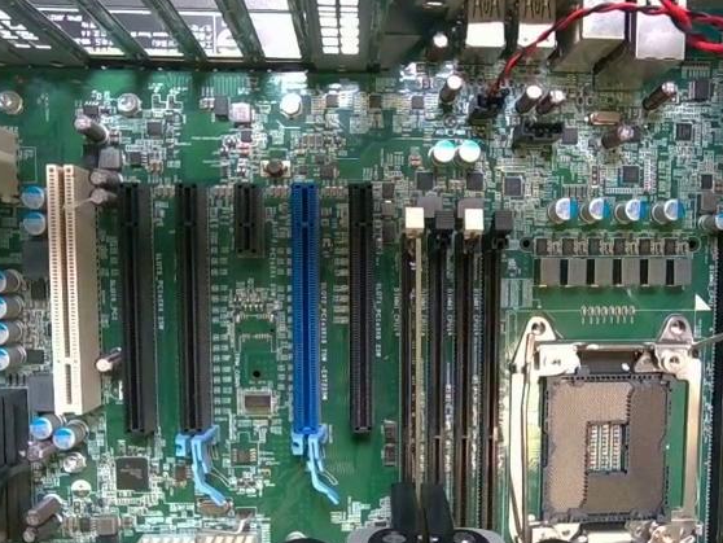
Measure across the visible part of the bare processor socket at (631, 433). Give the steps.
Actual size ≈ 7.9 cm
Edge pixels: (508, 433), (699, 433)
Size in the image = 699 − 508 = 191 px
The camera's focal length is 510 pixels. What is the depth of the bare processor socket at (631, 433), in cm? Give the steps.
Depth = focal length × actual size ÷ size in the image = 510 × 7.9 ÷ 191 = 21.1 cm
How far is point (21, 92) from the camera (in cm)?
18.4
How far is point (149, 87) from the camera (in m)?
0.187
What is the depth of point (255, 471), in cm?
19.7
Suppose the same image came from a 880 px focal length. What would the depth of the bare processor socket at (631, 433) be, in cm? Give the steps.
Depth = focal length × actual size ÷ size in the image = 880 × 7.9 ÷ 191 = 36.4 cm
